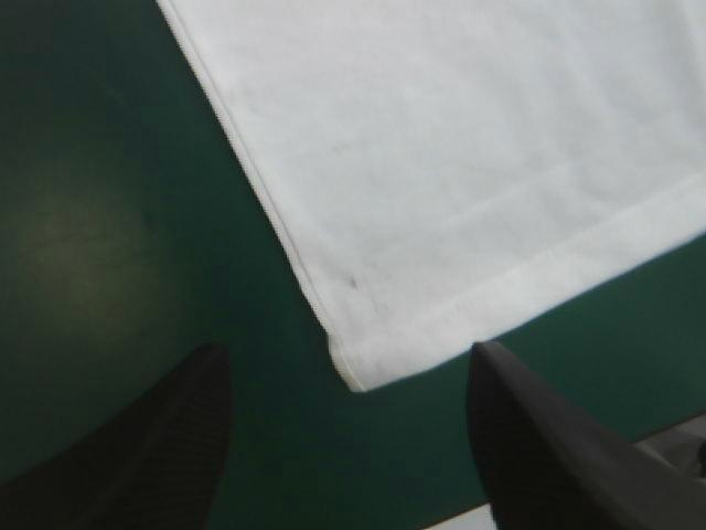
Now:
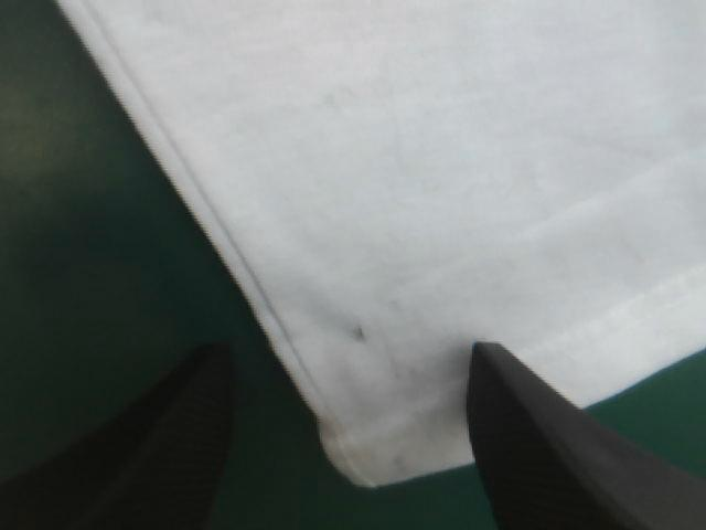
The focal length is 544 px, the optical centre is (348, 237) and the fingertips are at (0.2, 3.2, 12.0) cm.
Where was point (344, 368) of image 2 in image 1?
[344, 303]
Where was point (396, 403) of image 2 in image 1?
[375, 327]
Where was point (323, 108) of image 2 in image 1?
[331, 154]
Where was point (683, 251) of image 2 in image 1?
[550, 236]
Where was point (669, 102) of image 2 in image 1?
[522, 145]
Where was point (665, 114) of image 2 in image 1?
[521, 154]
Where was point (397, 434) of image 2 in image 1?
[377, 347]
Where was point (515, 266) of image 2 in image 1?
[444, 242]
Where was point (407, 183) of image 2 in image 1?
[378, 193]
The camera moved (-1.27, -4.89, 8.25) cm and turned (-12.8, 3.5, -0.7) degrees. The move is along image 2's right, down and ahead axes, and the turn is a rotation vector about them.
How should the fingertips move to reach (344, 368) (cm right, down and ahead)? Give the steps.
Same point in image 1: (344, 303)
Lens distortion: small
Corrected for the turn = (344, 303) rotated by (12.8, -3.5, 0.7) degrees = (311, 181)
Parallax in y = 181 - 368 = -187 px
Pixels from centre = 181 - 237 = -56 px
Depth = (focal length * move down - pixels from centre * move ahead) / parallax = (544 * (-4.89) - (-56) * 8.25) / (-187) = (-2660.16 - (-462)) / (-187) = -2198.16 / (-187) = 11.8 cm
Right of the camera = (x - centre x) * depth / focal length = (344 - 348) * 11.8 / 544 = -0.1 cm
Down from the camera = (y - centre y) * depth / focal length = (368 - 237) * 11.8 / 544 = 2.8 cm
From the fingertips = (right, down, depth) - fingertips = (-0.1, 2.8, 11.8) - (0.2, 3.2, 12.0) = (-0.3, -0.4, -0.2) cm
Would the fingertips close on that exact spot? yes
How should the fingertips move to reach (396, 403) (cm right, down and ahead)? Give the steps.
Same point in image 1: (375, 327)
Lens distortion: small
Corrected for the turn = (375, 327) rotated by (12.8, -3.5, 0.7) degrees = (341, 205)
Parallax in y = 205 - 403 = -198 px
Pixels from centre = 205 - 237 = -32 px
Depth = (focal length * move down - pixels from centre * move ahead) / parallax = (544 * (-4.89) - (-32) * 8.25) / (-198) = (-2660.16 - (-264)) / (-198) = -2396.16 / (-198) = 12.1 cm
Right of the camera = (x - centre x) * depth / focal length = (396 - 348) * 12.1 / 544 = 1.1 cm
Down from the camera = (y - centre y) * depth / focal length = (403 - 237) * 12.1 / 544 = 3.7 cm
From the fingertips = (right, down, depth) - fingertips = (1.1, 3.7, 12.1) - (0.2, 3.2, 12.0) = (0.9, 0.5, 0.1) cm
Would the fingertips close on that exact spot? yes
